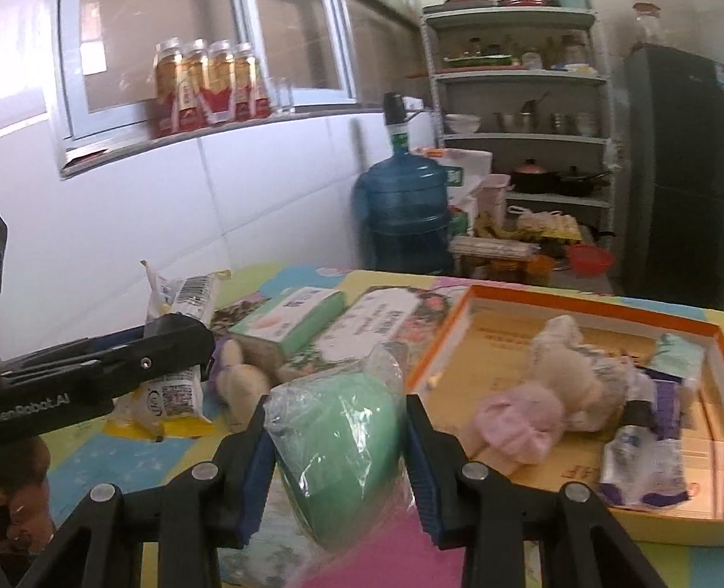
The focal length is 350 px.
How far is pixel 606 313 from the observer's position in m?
0.294

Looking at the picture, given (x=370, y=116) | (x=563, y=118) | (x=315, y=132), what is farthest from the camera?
(x=563, y=118)

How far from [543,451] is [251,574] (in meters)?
0.182

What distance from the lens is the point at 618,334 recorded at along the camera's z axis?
0.947ft

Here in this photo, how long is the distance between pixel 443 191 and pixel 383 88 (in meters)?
0.926

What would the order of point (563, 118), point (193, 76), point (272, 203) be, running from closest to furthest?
point (193, 76) < point (272, 203) < point (563, 118)

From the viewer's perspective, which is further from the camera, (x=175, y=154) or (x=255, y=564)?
(x=175, y=154)

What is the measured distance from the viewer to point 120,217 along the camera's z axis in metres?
0.421

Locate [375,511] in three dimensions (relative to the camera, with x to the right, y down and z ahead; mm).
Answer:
(5, 69, 96)

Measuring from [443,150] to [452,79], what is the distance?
2.602 ft

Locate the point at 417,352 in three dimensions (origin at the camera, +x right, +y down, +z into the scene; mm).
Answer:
(42, 43, 260)

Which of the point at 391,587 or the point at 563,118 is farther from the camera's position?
the point at 563,118

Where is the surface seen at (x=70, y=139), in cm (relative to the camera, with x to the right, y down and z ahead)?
(-45.4, -25.4, 37.2)

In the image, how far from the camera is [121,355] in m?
0.118

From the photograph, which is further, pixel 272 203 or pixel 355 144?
pixel 355 144

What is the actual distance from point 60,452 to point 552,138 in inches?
86.28

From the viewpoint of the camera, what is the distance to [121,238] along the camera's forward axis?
42.6 centimetres

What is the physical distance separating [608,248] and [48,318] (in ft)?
7.500

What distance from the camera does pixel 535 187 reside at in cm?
176.5

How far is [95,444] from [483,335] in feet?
1.348

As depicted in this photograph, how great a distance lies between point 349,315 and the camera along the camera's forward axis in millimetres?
299

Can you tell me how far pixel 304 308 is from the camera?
298 mm

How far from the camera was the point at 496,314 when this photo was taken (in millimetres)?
359
